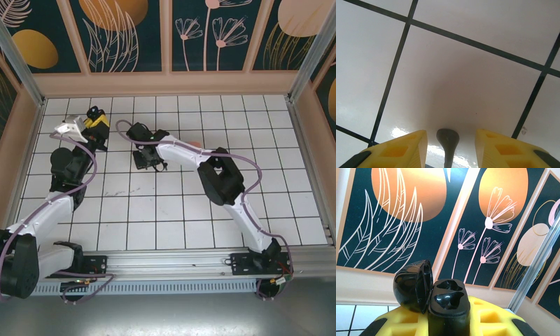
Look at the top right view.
offset fingertips→the dark earbud seen at (448, 140), gripper frame, all three axes
Answer:
0.002 m left, then 0.005 m down, then 0.001 m forward.
